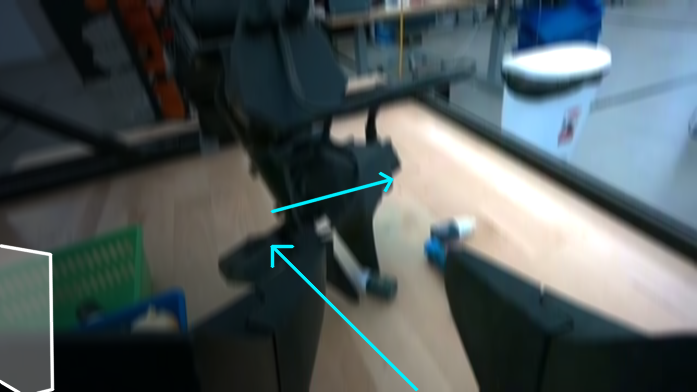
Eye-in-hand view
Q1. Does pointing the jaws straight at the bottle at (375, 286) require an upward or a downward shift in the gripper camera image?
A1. Down

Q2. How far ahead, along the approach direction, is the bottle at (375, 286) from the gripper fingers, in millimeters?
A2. 166 mm

